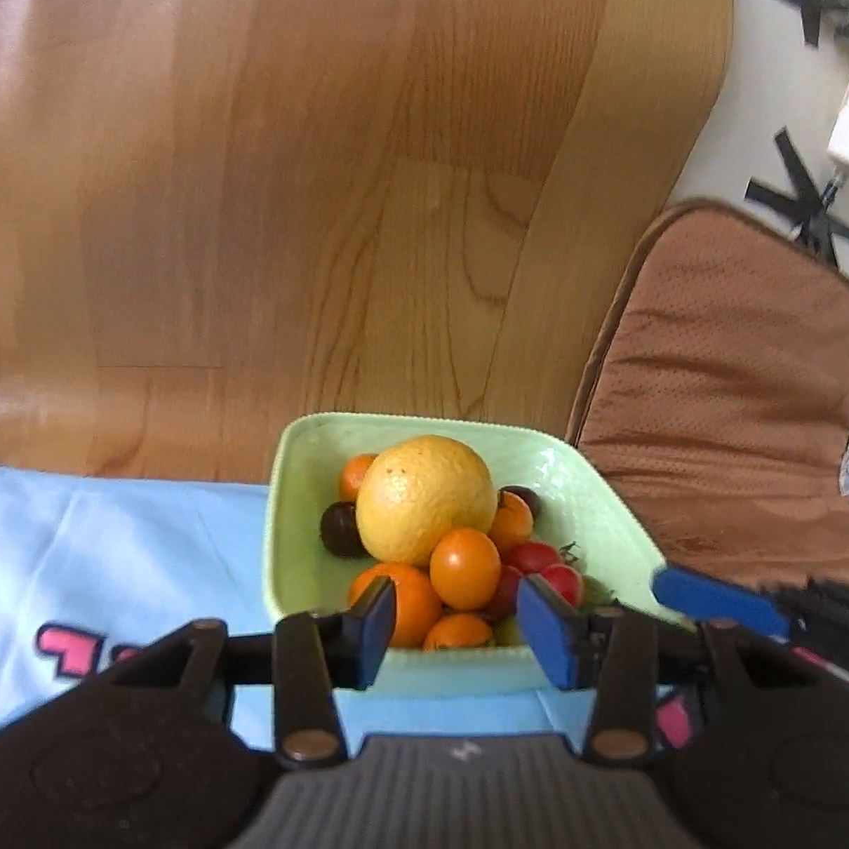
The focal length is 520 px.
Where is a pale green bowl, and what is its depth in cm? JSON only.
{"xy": [301, 475], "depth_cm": 25.4}
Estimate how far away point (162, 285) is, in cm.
25.2
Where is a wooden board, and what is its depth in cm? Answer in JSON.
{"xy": [241, 230], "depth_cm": 24.5}
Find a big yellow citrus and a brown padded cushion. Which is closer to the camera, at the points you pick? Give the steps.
Big yellow citrus: pixel (424, 507), depth ≈ 20.9 cm
Brown padded cushion: pixel (732, 405), depth ≈ 38.9 cm
Comparison: 20.9 < 38.9
Closer: big yellow citrus
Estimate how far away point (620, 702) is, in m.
0.07
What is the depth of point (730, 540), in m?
0.33
